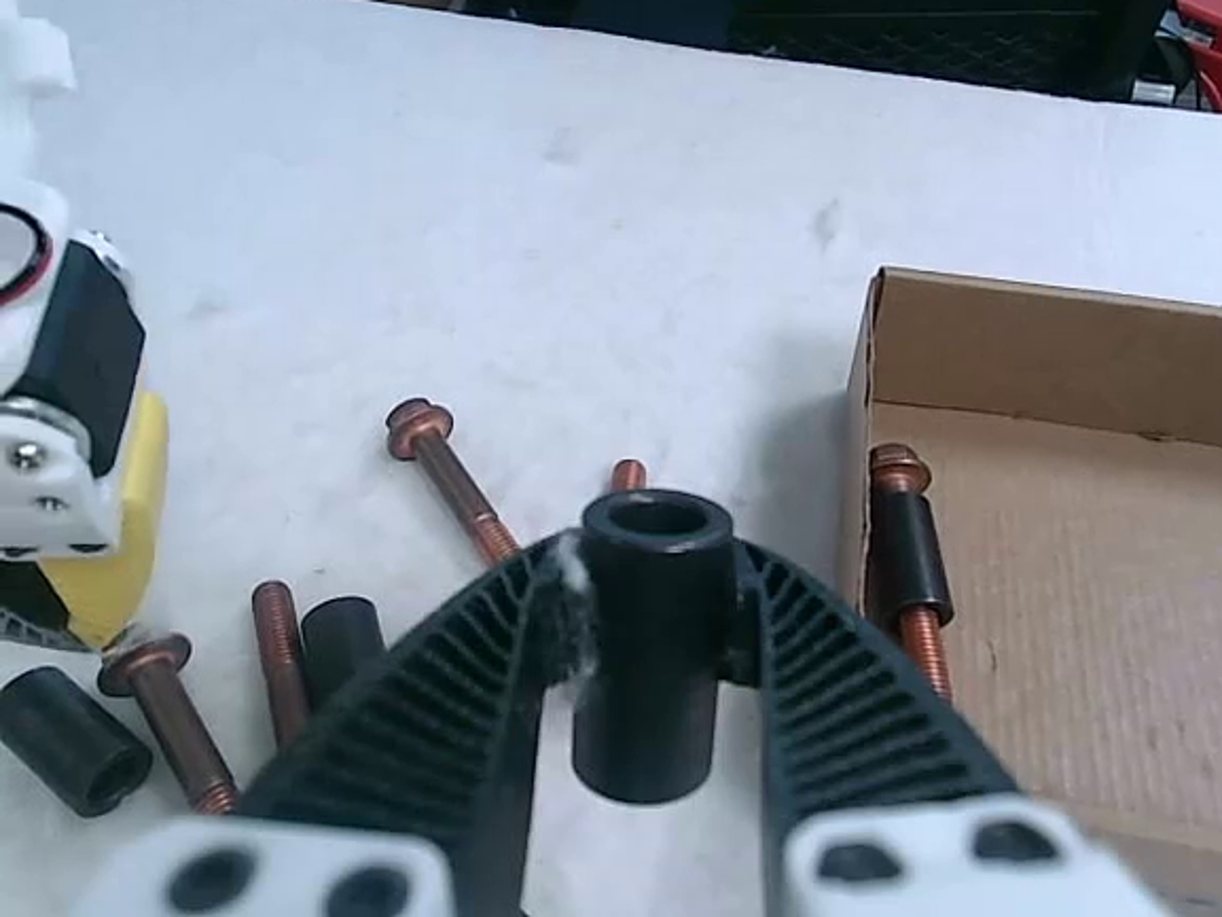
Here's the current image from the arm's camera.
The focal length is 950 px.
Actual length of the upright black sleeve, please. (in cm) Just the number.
4.1
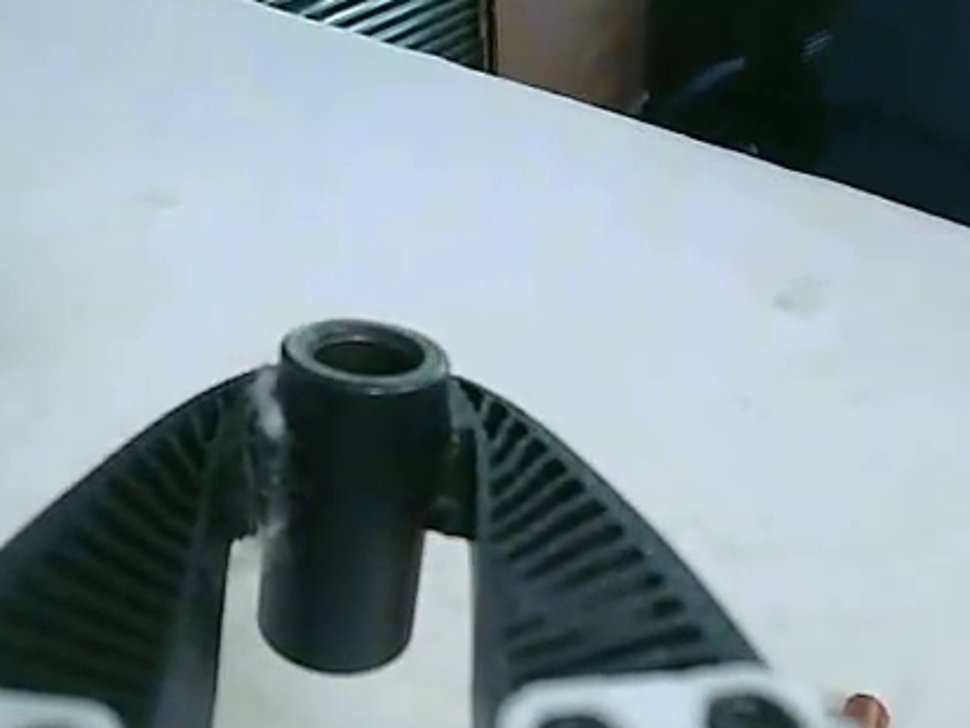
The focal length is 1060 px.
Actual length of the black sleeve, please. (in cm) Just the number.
4.1
